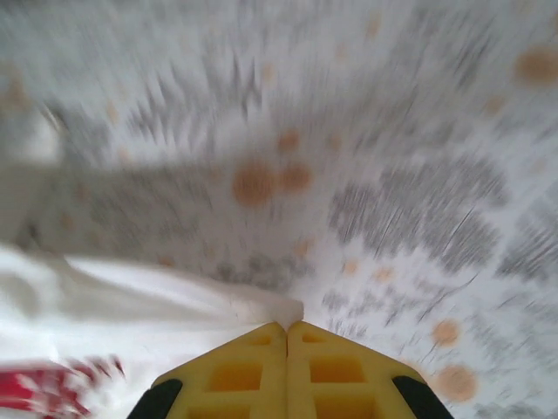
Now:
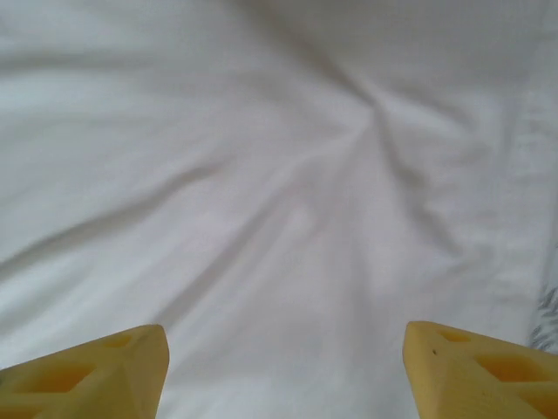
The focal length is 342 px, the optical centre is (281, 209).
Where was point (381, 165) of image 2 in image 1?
[449, 122]
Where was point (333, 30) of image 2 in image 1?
[420, 60]
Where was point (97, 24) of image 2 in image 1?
[302, 60]
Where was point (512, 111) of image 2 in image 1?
[524, 95]
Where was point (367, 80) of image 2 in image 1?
[439, 82]
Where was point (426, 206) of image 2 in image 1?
[478, 144]
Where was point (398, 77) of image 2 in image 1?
[456, 80]
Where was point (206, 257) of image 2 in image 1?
[345, 172]
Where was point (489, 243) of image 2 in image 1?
[522, 166]
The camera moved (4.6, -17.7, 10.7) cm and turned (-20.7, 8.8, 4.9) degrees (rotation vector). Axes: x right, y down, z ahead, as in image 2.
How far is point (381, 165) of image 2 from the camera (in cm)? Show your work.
Same point in image 1: (449, 122)
Lens distortion: small
With the camera's turn undone = (449, 122) rotated by (20.7, -8.8, -4.9) degrees = (397, -33)
Parallax in y = -33 - 165 = -198 px
Pixels from centre = -33 - 209 = -242 px
Depth = (focal length * move down - pixels from centre * move ahead) / parallax = (342 * (-17.7) - (-242) * 10.7) / (-198) = (-6053.4 - (-2589.4)) / (-198) = -3464 / (-198) = 17.5 cm
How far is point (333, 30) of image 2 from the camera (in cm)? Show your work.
Same point in image 1: (420, 60)
Lens distortion: small
With the camera's turn undone = (420, 60) rotated by (20.7, -8.8, -4.9) degrees = (369, -122)
Parallax in y = -122 - 30 = -152 px
Pixels from centre = -122 - 209 = -331 px
Depth = (focal length * move down - pixels from centre * move ahead) / parallax = (342 * (-17.7) - (-331) * 10.7) / (-152) = (-6053.4 - (-3541.7)) / (-152) = -2511.7 / (-152) = 16.5 cm
